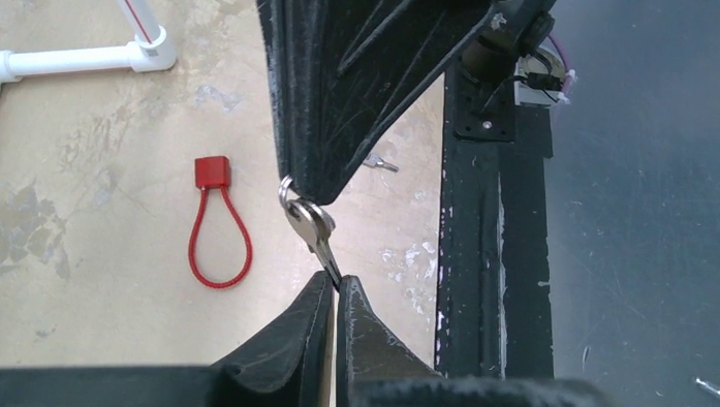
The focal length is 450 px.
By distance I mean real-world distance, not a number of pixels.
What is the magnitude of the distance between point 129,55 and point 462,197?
402mm

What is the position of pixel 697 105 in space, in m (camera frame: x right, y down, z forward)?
(0.410, -0.118, 0.534)

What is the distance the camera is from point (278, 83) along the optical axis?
0.393 ft

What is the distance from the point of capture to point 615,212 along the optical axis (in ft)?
1.560

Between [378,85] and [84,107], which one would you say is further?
[84,107]

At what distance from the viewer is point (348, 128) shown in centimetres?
12.4

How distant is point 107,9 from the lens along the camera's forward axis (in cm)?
55.7

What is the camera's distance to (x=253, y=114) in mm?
510

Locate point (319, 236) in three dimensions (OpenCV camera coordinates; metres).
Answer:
(-0.012, 0.010, 0.132)

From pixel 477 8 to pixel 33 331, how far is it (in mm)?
475

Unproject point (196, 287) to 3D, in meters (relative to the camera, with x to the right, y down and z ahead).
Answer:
(-0.160, 0.083, 0.433)

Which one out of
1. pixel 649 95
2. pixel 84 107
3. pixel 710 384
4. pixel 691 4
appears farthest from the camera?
pixel 691 4

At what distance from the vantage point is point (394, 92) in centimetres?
13.1

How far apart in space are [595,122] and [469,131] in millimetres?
154

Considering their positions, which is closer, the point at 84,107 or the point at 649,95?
the point at 84,107

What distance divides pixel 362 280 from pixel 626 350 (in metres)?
0.264

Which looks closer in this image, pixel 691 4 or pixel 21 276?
pixel 21 276

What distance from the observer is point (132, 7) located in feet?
1.427

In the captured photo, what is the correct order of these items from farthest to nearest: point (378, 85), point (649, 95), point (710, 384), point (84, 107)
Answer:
point (649, 95)
point (84, 107)
point (710, 384)
point (378, 85)

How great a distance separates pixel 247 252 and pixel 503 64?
13.22 inches

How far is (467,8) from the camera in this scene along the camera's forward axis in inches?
5.14

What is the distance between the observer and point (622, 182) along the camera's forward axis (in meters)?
0.490

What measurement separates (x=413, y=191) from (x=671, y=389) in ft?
1.017
